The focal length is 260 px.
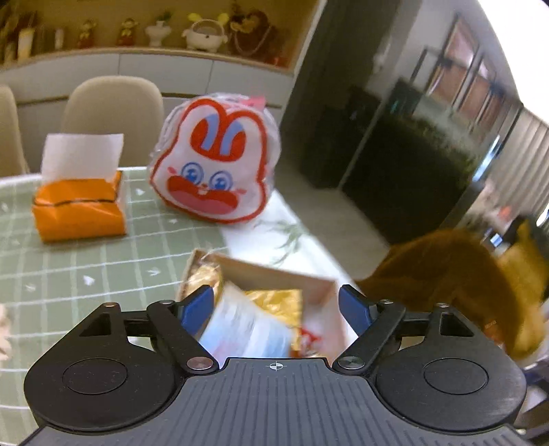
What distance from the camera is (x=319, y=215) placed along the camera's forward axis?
2.02 metres

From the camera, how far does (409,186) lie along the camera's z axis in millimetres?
1732

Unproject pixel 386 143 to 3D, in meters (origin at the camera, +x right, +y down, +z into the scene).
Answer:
(0.922, -0.685, 1.874)

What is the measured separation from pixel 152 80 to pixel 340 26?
2.16 m

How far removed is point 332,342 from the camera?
11.20 inches

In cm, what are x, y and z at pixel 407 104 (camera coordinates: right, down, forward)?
(106.6, -97.3, 167.4)

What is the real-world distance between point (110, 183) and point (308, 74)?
2.68m

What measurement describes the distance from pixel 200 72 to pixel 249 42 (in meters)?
0.41

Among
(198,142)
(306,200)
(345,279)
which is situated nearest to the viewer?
(198,142)

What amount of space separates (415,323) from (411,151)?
6.498ft

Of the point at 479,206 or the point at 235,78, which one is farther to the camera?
the point at 479,206

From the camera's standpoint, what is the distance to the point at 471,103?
5.604ft

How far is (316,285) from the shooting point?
1.090ft

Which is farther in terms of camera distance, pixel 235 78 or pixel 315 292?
pixel 235 78

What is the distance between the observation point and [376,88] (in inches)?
71.93

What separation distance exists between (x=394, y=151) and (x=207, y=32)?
1582 mm

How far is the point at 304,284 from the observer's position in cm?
33.1

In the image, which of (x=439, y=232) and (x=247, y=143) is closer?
(x=247, y=143)

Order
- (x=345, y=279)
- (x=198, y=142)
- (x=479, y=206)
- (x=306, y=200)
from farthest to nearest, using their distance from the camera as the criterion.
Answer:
(x=479, y=206) > (x=306, y=200) > (x=345, y=279) > (x=198, y=142)

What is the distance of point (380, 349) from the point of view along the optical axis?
6.5 centimetres

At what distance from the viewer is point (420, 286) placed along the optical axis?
1.861 feet

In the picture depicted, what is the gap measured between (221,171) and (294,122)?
8.337 ft

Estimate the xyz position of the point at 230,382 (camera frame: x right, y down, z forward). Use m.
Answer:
(-0.010, 0.037, 0.053)
